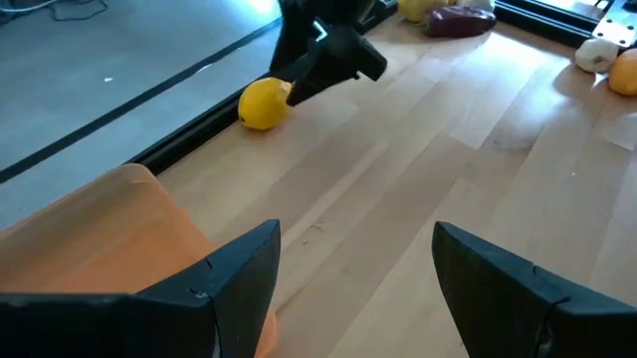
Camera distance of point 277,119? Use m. Its depth is about 0.363 metres.
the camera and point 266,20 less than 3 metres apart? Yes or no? yes
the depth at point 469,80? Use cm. I'd estimate 44.4 centimetres.
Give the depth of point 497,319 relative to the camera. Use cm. It's roughly 7.2 centimetres from the lens.
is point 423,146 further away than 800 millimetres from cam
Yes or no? no
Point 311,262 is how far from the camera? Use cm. 28.3 centimetres from the camera.
